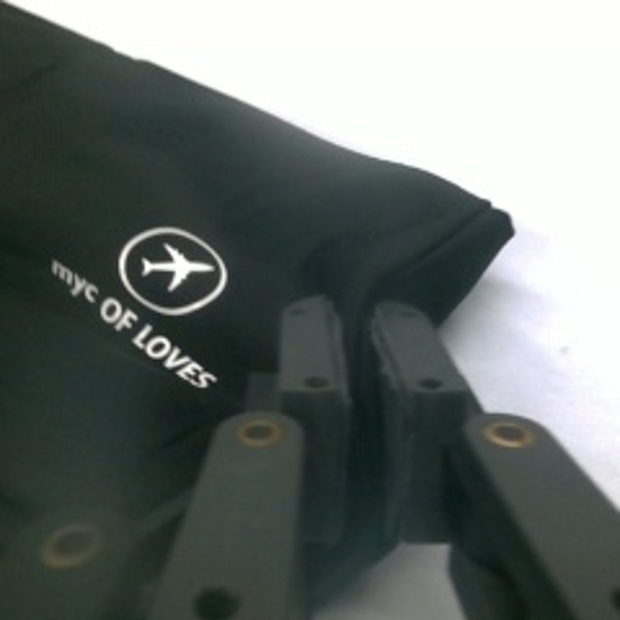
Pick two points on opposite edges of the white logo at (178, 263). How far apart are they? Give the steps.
Real size ≈ 2.4 cm
Edge pixels: (141, 301), (202, 240)
Size in the image = √((202 - 141)² + (301 - 240)²) = 86 px
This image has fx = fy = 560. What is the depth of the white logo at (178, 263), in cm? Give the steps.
Distance = focal length × real size / size in the image = 560 × 2.4 / 86 = 15.6 cm
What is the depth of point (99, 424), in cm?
12.3
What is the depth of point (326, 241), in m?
0.14
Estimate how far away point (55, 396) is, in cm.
13.1
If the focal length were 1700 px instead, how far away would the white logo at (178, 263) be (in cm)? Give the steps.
Distance = focal length × real size / size in the image = 1700 × 2.4 / 86 = 47.4 cm
